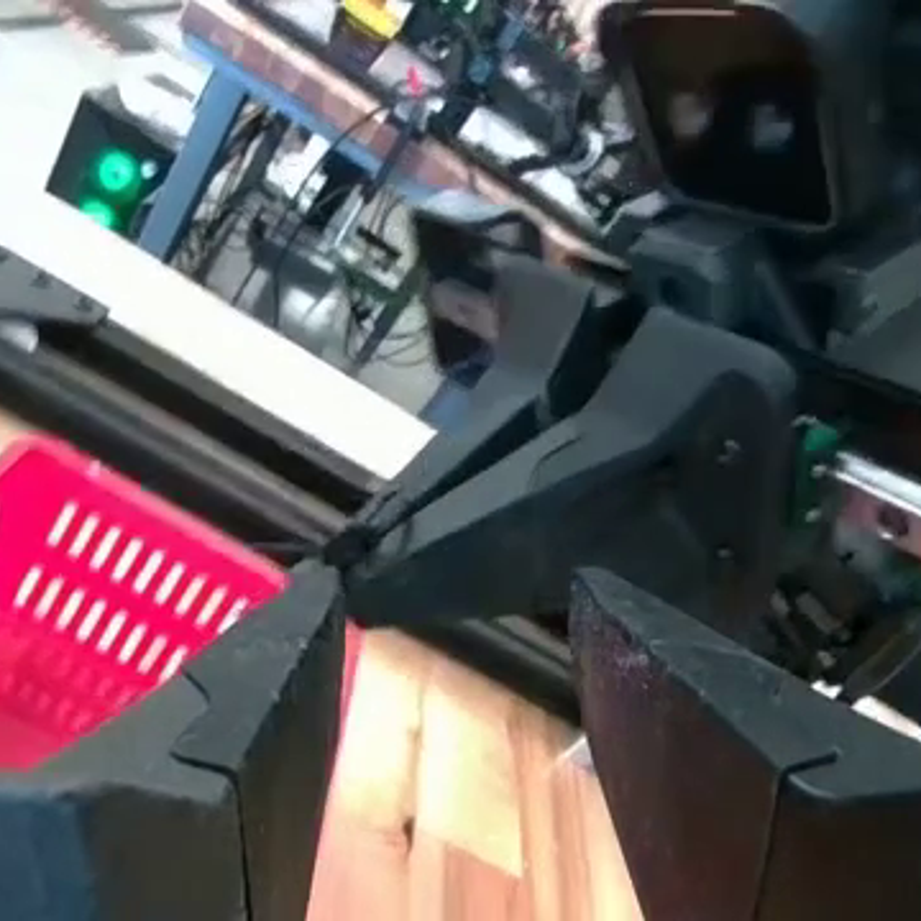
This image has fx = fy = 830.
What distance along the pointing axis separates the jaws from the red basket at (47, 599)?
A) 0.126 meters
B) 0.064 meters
A

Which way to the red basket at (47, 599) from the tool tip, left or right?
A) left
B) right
A

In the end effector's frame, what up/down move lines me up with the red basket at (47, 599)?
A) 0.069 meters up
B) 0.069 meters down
B

